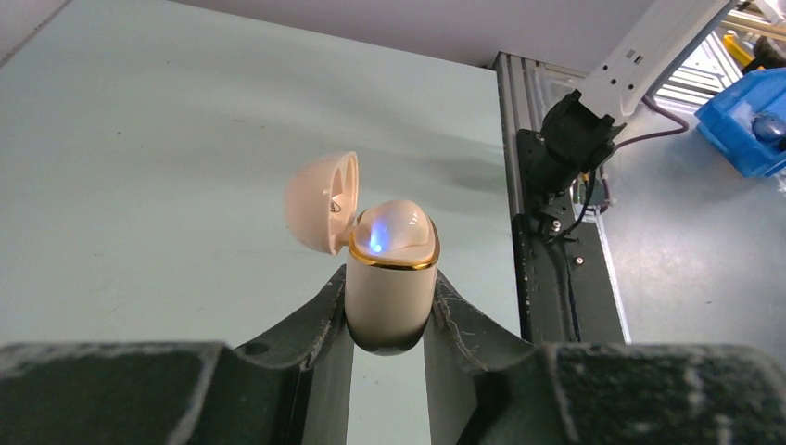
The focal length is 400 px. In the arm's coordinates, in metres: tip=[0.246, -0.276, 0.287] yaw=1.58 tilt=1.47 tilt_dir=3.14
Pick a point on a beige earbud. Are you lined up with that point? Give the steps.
Beige earbud: pixel (397, 227)
Where the gripper would land if it went straight down: (345, 407)
Error right in the image: about -0.008 m, ignoring height (the point only appears right of the landing spot because of the viewpoint)
Error up in the image: about -0.016 m, ignoring height (the point only appears above the landing spot because of the viewpoint)
Image right, in the arm's axes = (cos(yaw), sin(yaw)) = (cos(1.58), sin(1.58)) = (-0.009, 1.000)
Image up, in the arm's axes = (-sin(yaw), cos(yaw)) = (-1.000, -0.009)
Move = error right * image right + error up * image up = -0.008 * (-0.009, 1.000) + (-0.016) * (-1.000, -0.009) = (0.016, -0.008) m
New position = tip + move = (0.246, -0.276) + (0.016, -0.008) = (0.262, -0.284) m
Length of the move = sqrt(0.016^2 + (-0.008)^2) = 0.018 m
Lined up (within 0.02 m)? 0.018 < 0.02, so yes
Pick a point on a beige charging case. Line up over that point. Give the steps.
Beige charging case: pixel (387, 301)
Where the gripper would land if it went straight down: (345, 407)
Error right in the image: about -0.008 m, ignoring height (the point only appears right of the landing spot because of the viewpoint)
Error up in the image: about -0.032 m, ignoring height (the point only appears above the landing spot because of the viewpoint)
Image right, in the arm's axes = (cos(yaw), sin(yaw)) = (cos(1.58), sin(1.58)) = (-0.009, 1.000)
Image up, in the arm's axes = (-sin(yaw), cos(yaw)) = (-1.000, -0.009)
Move = error right * image right + error up * image up = -0.008 * (-0.009, 1.000) + (-0.032) * (-1.000, -0.009) = (0.032, -0.008) m
New position = tip + move = (0.246, -0.276) + (0.032, -0.008) = (0.278, -0.284) m
Length of the move = sqrt(0.032^2 + (-0.008)^2) = 0.033 m
Lined up to begin with (within 0.02 m)? 0.033 >= 0.02, so no
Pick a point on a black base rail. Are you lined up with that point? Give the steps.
Black base rail: pixel (547, 269)
Where the gripper would land if it went straight down: (345, 407)
Error right in the image: about 0.243 m
Error up in the image: about 0.167 m
Image right, in the arm's axes = (cos(yaw), sin(yaw)) = (cos(1.58), sin(1.58)) = (-0.009, 1.000)
Image up, in the arm's axes = (-sin(yaw), cos(yaw)) = (-1.000, -0.009)
Move = error right * image right + error up * image up = 0.243 * (-0.009, 1.000) + 0.167 * (-1.000, -0.009) = (-0.169, 0.241) m
New position = tip + move = (0.246, -0.276) + (-0.169, 0.241) = (0.077, -0.035) m
Length of the move = sqrt((-0.169)^2 + 0.241^2) = 0.294 m
Lined up (within 0.02 m)? 0.294 >= 0.02, so no
